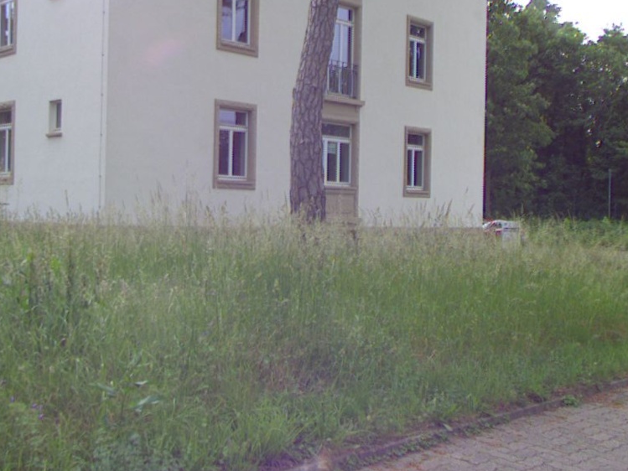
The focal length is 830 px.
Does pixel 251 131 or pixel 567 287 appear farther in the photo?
pixel 251 131

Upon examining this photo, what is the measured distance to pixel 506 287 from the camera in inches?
300

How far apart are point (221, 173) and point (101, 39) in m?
4.79

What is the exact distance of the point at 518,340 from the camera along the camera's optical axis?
7.45 m

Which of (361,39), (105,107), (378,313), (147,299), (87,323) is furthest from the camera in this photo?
(361,39)

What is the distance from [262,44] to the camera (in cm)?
2270

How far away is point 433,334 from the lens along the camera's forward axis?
22.3ft

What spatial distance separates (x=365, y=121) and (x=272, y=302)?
20.8 m

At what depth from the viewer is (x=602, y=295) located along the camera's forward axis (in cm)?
875

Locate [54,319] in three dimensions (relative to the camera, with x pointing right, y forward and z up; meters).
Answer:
(-1.37, 4.27, -0.43)

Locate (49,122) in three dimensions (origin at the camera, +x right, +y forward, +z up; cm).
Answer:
(-682, 2075, 280)

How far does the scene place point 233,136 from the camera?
25.8 m

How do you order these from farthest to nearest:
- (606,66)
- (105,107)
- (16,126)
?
(606,66)
(16,126)
(105,107)

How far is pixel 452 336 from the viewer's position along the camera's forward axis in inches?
286

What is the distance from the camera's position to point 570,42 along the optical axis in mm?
73948

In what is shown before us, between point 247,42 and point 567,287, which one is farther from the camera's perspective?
point 247,42

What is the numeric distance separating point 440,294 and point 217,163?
14229 mm

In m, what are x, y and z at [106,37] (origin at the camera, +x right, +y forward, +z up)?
(-4.88, 18.96, 4.48)

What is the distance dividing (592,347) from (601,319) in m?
1.17

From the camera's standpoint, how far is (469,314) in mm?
7239

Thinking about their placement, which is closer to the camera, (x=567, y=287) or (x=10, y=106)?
(x=567, y=287)

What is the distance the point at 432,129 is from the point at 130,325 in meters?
24.3

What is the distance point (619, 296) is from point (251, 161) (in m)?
14.8
